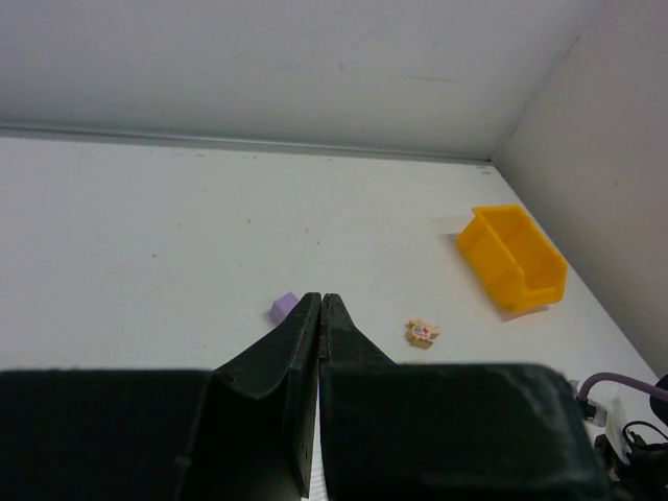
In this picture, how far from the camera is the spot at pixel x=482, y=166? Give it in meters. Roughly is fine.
0.92 meters
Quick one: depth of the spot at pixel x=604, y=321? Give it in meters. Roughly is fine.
0.70 meters
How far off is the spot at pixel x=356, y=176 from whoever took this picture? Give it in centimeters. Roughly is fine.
73 centimeters
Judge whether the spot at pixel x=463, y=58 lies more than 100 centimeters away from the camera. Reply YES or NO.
NO
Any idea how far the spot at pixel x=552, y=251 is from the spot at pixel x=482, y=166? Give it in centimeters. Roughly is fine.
31 centimeters
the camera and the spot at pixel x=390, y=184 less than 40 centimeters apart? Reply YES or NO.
NO
